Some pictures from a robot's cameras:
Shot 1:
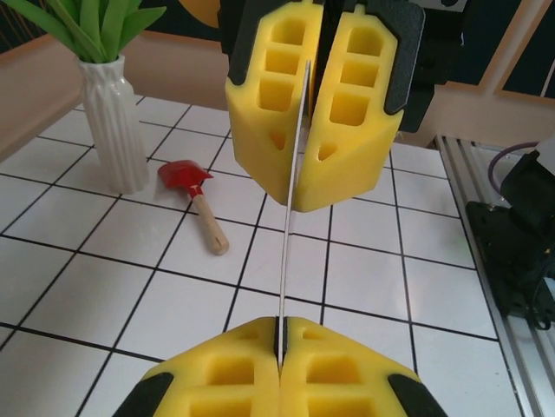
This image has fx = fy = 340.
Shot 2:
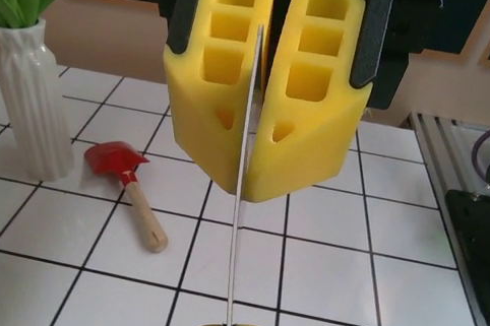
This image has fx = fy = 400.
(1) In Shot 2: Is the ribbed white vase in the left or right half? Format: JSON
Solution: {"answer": "left"}
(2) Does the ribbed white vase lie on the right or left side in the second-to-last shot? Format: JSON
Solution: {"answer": "left"}
